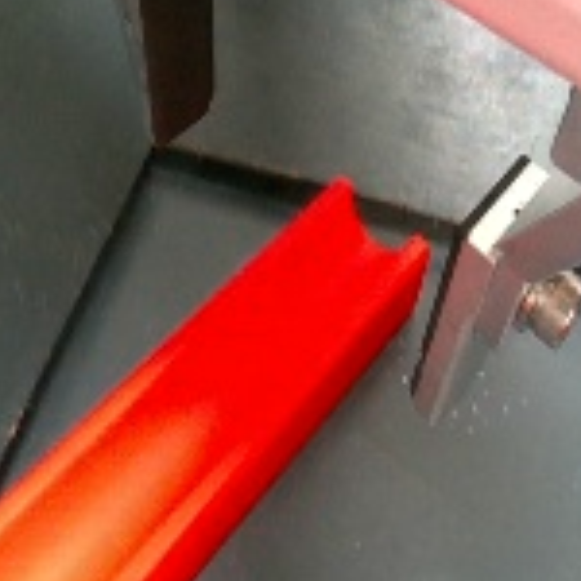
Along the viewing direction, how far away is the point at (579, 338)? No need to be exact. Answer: 21 centimeters
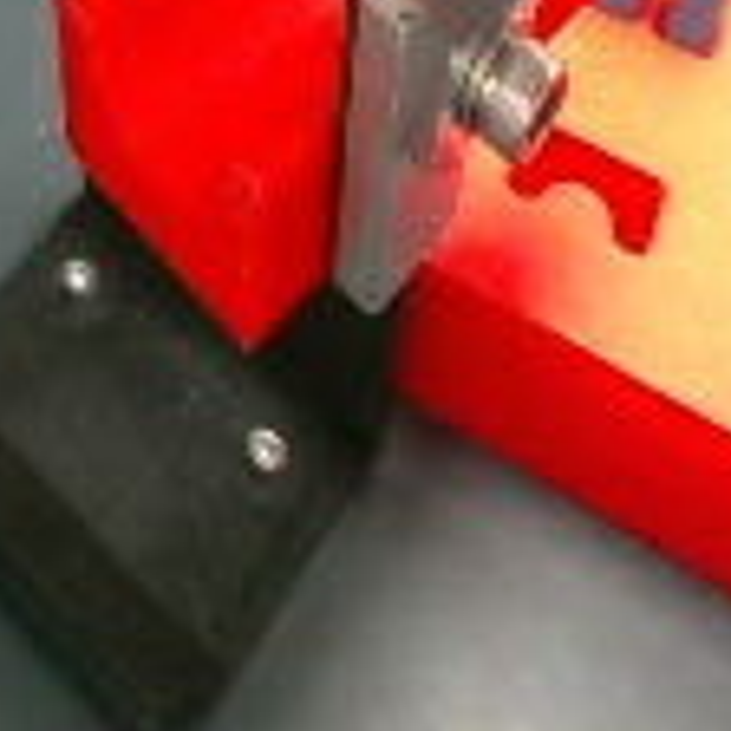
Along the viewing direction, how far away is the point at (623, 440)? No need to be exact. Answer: 29 centimeters
